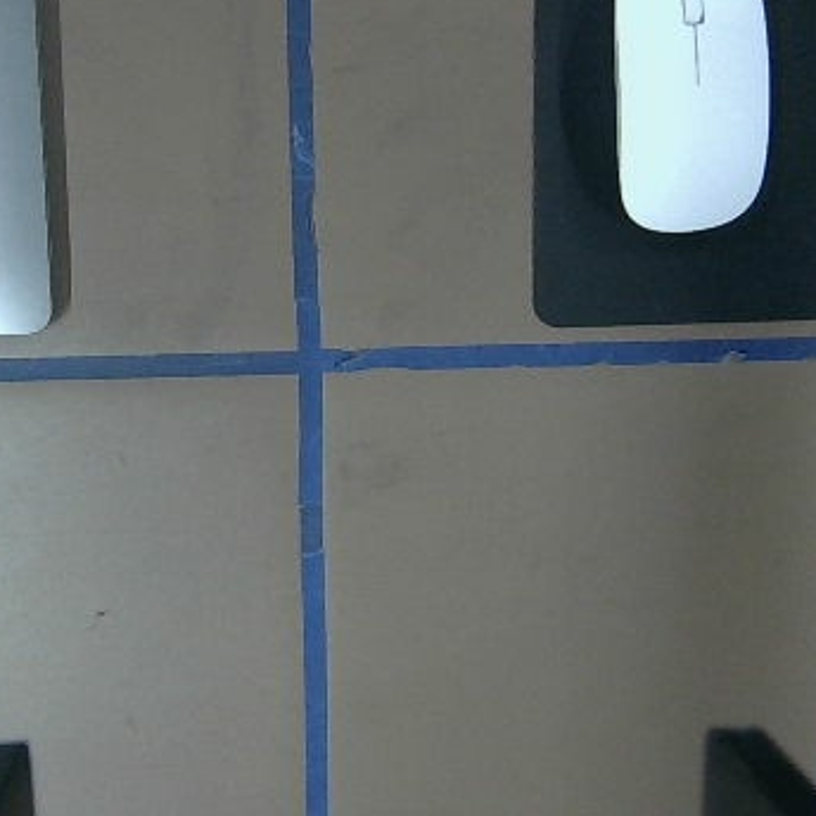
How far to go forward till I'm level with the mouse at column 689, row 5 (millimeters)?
Approximately 280 mm.
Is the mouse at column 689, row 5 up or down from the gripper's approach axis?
Up.
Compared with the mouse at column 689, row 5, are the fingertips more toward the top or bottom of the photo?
Bottom.
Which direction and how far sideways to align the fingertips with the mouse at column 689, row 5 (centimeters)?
14.3 cm right.
